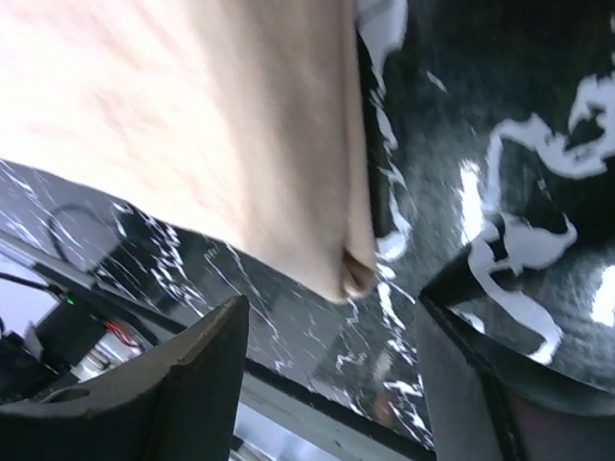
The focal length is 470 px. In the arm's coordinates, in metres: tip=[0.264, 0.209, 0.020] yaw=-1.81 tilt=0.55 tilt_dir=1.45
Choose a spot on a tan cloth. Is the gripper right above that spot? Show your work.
Tan cloth: at (181, 83)
Where the gripper would land: (355, 269)
Offset right in the image ≈ -0.039 m
Offset up in the image ≈ 0.068 m
Image right, in the arm's axes = (cos(yaw), sin(yaw)) = (cos(-1.81), sin(-1.81)) = (-0.237, -0.972)
Image up, in the arm's axes = (-sin(yaw), cos(yaw)) = (0.972, -0.237)
Move = offset right * image right + offset up * image up = -0.039 * (-0.237, -0.972) + 0.068 * (0.972, -0.237) = (0.075, 0.022) m
New position = tip + move = (0.264, 0.209) + (0.075, 0.022) = (0.339, 0.231) m
Length of the move = sqrt(0.075^2 + 0.022^2) = 0.078 m
Lined up (within 0.02 m)? 0.078 >= 0.02, so no
